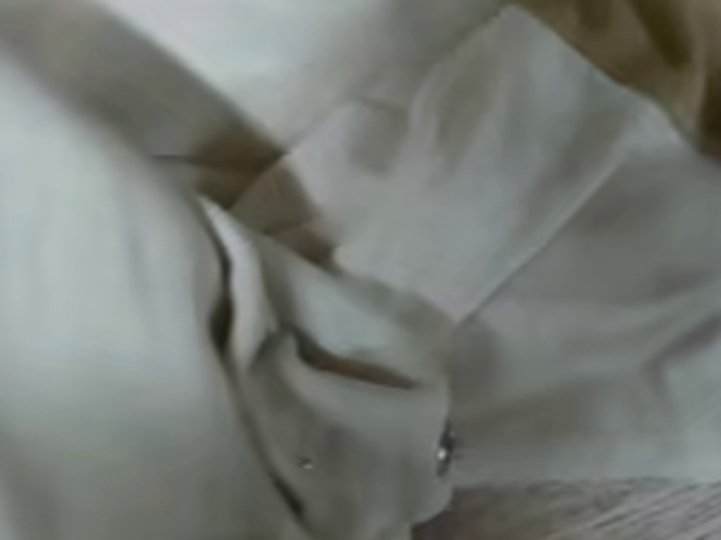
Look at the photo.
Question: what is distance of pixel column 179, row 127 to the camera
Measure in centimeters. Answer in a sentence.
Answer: In this image, the depth of pixel column 179, row 127 is roughly 15.1 centimeters.

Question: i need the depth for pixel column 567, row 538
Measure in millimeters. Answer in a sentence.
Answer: Looking through the camera, pixel column 567, row 538 is about 199 millimeters away.

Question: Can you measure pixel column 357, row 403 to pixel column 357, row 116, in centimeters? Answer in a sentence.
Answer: A straight line from pixel column 357, row 403 to pixel column 357, row 116 would be 4.7 centimeters long.

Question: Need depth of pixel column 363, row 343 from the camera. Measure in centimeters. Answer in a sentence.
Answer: Measured from the camera, pixel column 363, row 343 is 15.0 centimeters away.

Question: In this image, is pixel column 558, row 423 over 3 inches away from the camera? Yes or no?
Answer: yes

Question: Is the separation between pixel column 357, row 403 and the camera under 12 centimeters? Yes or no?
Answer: no

